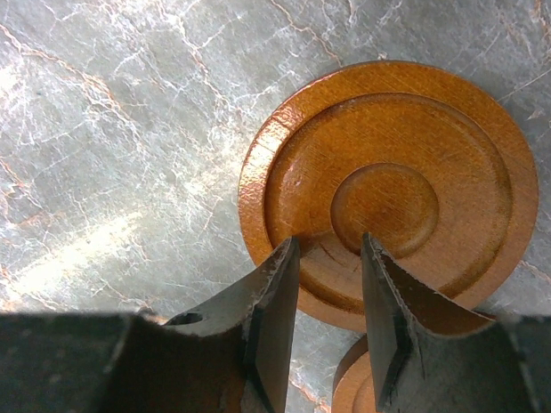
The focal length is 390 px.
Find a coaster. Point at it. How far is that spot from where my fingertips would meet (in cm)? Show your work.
Where the fingertips would meet: at (328, 246), depth ≈ 15.0 cm
Coaster: at (388, 157), depth ≈ 13.7 cm
Ahead = object depth − fingertip depth = 13.7 − 15.0 = -1.3 cm
Right of the fingertips ≈ 2.1 cm
Down from the fingertips ≈ -3.3 cm
Straight-line distance = √(ahead² + right² + down²) = √((-1.3)² + 2.1² + (-3.3)²) = 4.1 cm
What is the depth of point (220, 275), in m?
0.17
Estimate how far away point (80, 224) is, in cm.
16.6
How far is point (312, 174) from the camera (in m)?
0.14
